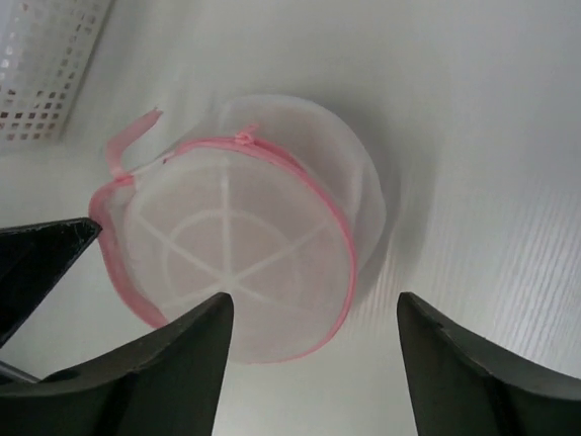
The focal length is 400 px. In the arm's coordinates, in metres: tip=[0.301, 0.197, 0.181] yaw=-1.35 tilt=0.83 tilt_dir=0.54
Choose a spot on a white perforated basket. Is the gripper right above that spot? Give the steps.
White perforated basket: at (48, 35)
Spot straight below the gripper: (385, 254)
Gap right in the picture ≈ -0.260 m
Gap up in the picture ≈ 0.167 m
Picture right, in the arm's axes = (cos(yaw), sin(yaw)) = (cos(-1.35), sin(-1.35)) = (0.219, -0.976)
Picture up, in the arm's axes = (-sin(yaw), cos(yaw)) = (0.976, 0.219)
Move = gap right × picture right + gap up × picture up = -0.260 × (0.219, -0.976) + 0.167 × (0.976, 0.219) = (0.106, 0.290) m
Target = tip + move = (0.301, 0.197) + (0.106, 0.290) = (0.407, 0.487) m
Length of the move = √(0.106² + 0.290²) = 0.309 m
Lined up (within 0.02 m)? 0.309 ≥ 0.02, so no
